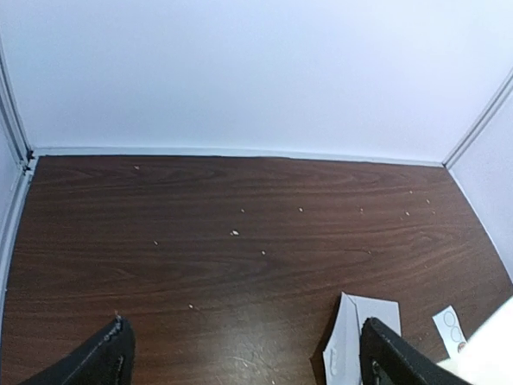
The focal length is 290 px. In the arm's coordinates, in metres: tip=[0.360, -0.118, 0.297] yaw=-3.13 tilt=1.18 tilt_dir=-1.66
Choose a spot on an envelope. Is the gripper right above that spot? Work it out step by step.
Envelope: at (341, 355)
Going straight down, the gripper lands at: (194, 382)
Offset right in the image ~ 0.209 m
Offset up in the image ~ 0.040 m
Image right, in the arm's axes = (cos(yaw), sin(yaw)) = (cos(-3.13), sin(-3.13)) = (-1.000, -0.012)
Image up, in the arm's axes = (-sin(yaw), cos(yaw)) = (0.012, -1.000)
Move = offset right * image right + offset up * image up = 0.209 * (-1.000, -0.012) + 0.040 * (0.012, -1.000) = (-0.209, -0.043) m
Target = tip + move = (0.360, -0.118) + (-0.209, -0.043) = (0.151, -0.161) m
Distance to move = sqrt((-0.209)**2 + (-0.043)**2) = 0.213 m
Lined up (within 0.02 m)? 0.213 >= 0.02, so no
